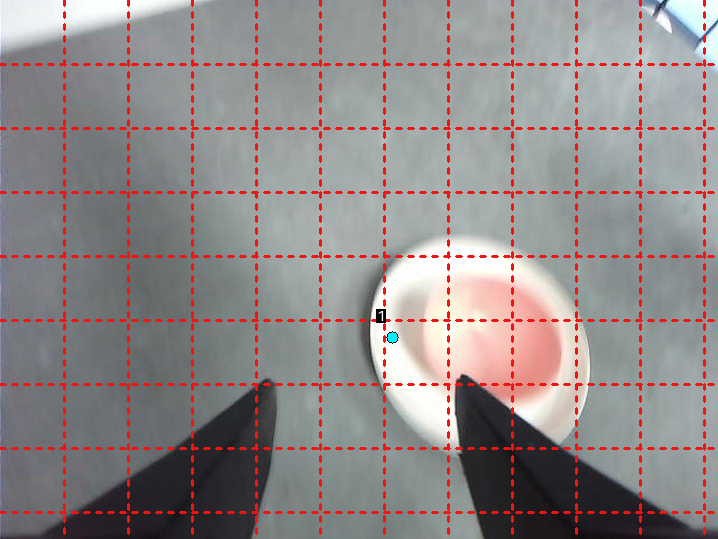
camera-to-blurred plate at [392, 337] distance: 17.8 inches.
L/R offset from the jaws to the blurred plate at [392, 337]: Right 0.8 inches.
